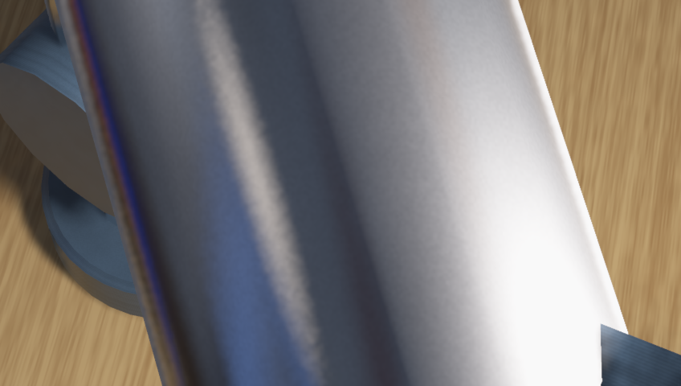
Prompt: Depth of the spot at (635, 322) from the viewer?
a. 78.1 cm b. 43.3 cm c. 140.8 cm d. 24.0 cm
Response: a

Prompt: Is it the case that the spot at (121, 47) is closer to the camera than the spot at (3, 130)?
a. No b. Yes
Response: b

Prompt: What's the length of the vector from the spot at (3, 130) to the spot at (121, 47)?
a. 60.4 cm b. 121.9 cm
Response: a

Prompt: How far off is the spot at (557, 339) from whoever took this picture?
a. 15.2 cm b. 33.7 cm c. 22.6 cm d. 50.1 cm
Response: c

